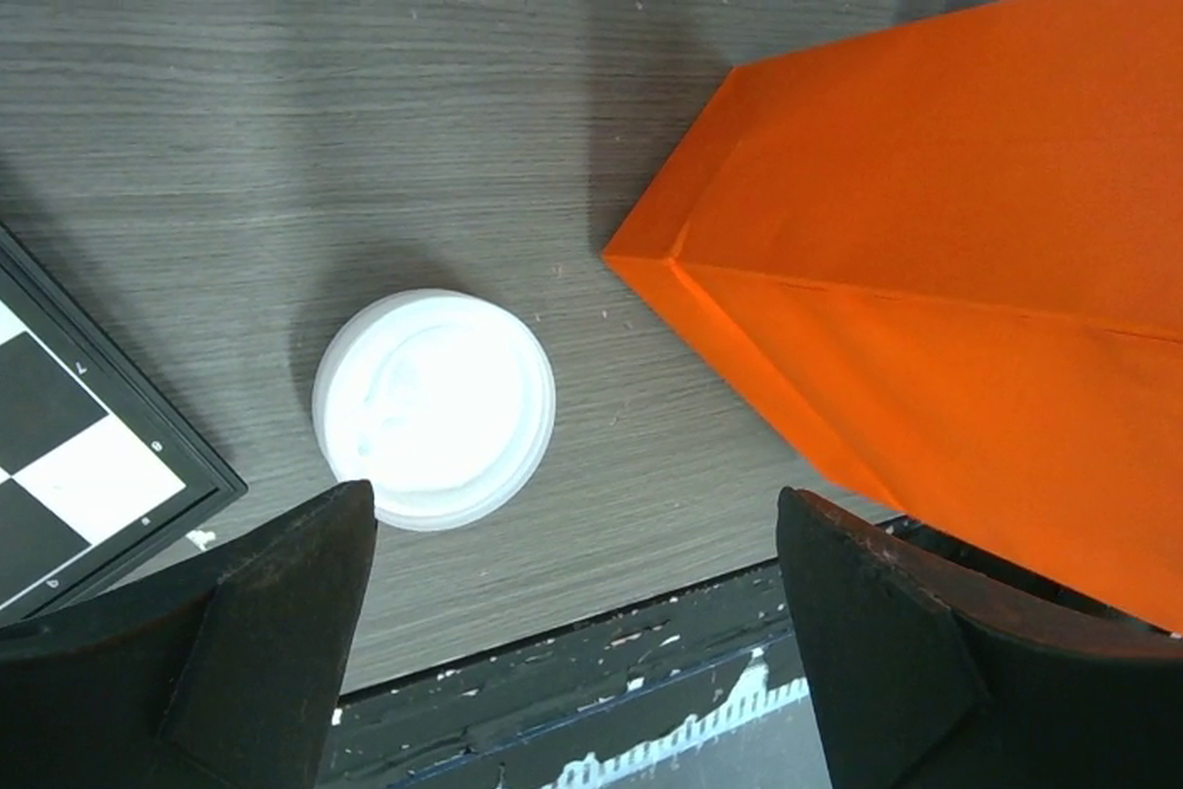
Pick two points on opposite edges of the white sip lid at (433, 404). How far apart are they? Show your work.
Actual size ≈ 9.6 cm
Edge pixels: (350, 321), (518, 489)
Size in pixels = √((518 − 350)² + (489 − 321)²) = 238 px
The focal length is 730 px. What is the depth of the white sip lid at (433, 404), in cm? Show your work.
Depth = focal length × actual size ÷ size in pixels = 730 × 9.6 ÷ 238 = 29.4 cm
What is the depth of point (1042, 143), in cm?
17.8
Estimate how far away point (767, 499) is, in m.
0.443
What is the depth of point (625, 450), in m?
0.378
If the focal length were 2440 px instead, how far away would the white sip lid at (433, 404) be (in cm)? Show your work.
Depth = focal length × actual size ÷ size in pixels = 2440 × 9.6 ÷ 238 = 98.4 cm
